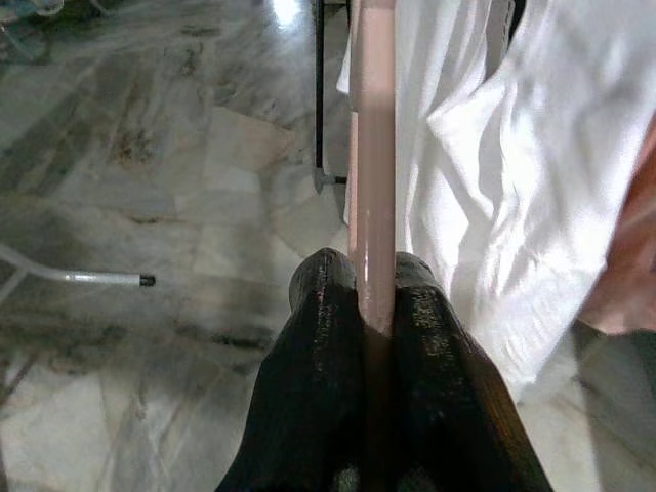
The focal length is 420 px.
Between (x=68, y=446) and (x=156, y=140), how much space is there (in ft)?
2.777

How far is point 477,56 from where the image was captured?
0.362 m

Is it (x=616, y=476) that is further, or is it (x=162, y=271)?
(x=162, y=271)

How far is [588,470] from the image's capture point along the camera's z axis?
0.727 meters

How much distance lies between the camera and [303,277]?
0.084 m

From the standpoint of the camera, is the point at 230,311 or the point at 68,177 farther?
the point at 68,177

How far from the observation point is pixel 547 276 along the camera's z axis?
407 mm

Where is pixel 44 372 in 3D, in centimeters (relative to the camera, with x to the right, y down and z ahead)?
(-57.3, 26.2, 84.5)

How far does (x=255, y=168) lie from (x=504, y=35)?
2.903 feet

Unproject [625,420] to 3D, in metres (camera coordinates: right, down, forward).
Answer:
(0.555, 0.331, 0.781)

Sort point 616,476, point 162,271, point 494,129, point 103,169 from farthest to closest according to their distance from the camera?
point 103,169 → point 162,271 → point 616,476 → point 494,129

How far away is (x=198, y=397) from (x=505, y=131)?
28.05 inches

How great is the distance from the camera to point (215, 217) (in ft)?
3.483

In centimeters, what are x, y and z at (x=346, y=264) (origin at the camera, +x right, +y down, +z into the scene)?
(0.4, 0.5, 8.6)

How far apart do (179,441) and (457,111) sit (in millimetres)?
726

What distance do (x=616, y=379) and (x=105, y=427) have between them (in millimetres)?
990

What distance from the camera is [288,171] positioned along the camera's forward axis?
3.800 ft

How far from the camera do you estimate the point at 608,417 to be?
2.570 ft

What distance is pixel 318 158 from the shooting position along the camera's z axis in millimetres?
1037

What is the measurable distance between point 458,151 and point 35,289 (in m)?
0.978

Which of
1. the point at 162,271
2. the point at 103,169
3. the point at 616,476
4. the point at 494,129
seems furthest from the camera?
the point at 103,169

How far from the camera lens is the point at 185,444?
2.493ft

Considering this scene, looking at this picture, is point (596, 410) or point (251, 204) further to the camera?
point (251, 204)
